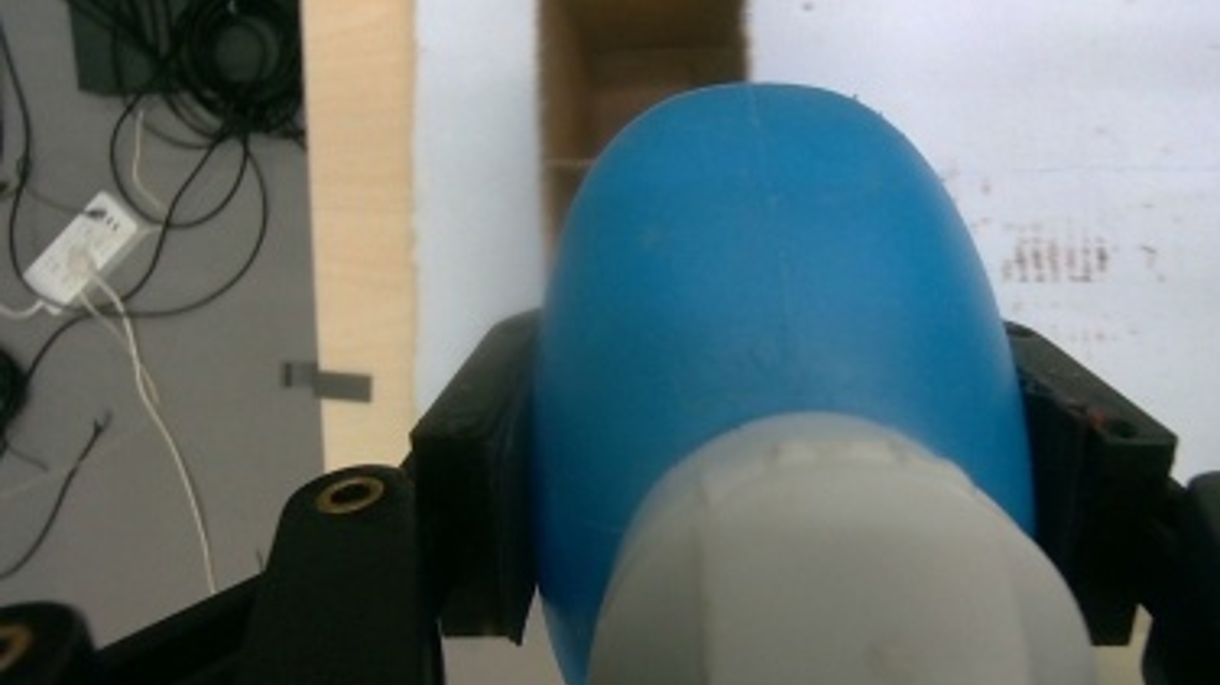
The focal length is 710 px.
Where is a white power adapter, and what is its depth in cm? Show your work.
Position in the image: (82, 254)
Edges: (44, 296), (129, 211)
Apparent span = √((129 − 44)² + (296 − 211)²) = 120 px
True span ≈ 22.7 cm
Distance = focal length × true span ÷ apparent span = 710 × 22.7 ÷ 120 = 134.3 cm
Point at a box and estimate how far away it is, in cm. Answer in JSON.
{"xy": [640, 34], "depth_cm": 45.9}
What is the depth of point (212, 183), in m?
1.283
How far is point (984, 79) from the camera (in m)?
0.492
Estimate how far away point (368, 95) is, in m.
0.514
